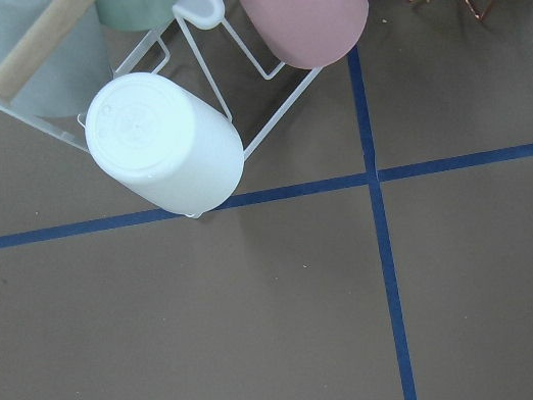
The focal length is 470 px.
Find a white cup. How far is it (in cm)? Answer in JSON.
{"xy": [164, 143], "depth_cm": 23.8}
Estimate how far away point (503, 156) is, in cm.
38.7
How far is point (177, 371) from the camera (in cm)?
40.1
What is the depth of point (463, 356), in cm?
38.5
